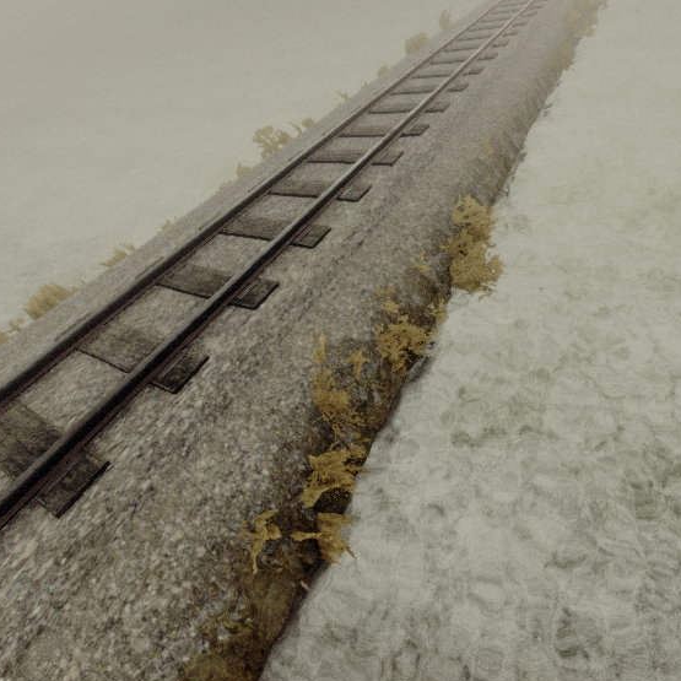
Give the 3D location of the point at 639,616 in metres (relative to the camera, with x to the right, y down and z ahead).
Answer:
(2.32, 2.13, 3.01)

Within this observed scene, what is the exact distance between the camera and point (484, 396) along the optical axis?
15.3 ft

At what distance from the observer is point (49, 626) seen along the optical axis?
3.25m

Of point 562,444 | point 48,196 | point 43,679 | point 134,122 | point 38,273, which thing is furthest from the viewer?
point 134,122

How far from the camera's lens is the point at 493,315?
18.4 feet

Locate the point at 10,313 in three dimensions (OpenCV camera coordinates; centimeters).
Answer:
(-662, -57, 826)

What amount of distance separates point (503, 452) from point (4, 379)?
618 centimetres

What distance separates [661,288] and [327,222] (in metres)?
5.03

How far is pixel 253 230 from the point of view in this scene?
6.58 m

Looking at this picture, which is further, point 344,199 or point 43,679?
point 344,199

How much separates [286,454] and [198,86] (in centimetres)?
2622

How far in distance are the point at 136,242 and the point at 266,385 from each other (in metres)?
7.24

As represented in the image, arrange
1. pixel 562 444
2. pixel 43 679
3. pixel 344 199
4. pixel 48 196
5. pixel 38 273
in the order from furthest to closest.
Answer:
pixel 48 196
pixel 38 273
pixel 344 199
pixel 562 444
pixel 43 679

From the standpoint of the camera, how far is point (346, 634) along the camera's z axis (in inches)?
132

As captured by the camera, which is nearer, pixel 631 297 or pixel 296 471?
pixel 296 471

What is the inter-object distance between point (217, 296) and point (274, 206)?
2.78 m

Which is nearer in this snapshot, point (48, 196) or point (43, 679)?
point (43, 679)

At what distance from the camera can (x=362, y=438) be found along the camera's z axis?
4238 millimetres

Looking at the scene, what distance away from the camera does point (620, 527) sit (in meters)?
3.44

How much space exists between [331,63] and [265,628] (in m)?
25.1

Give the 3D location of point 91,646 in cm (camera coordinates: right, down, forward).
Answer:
(-180, 222, 307)

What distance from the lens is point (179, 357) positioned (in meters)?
4.74

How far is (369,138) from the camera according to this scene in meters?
8.58
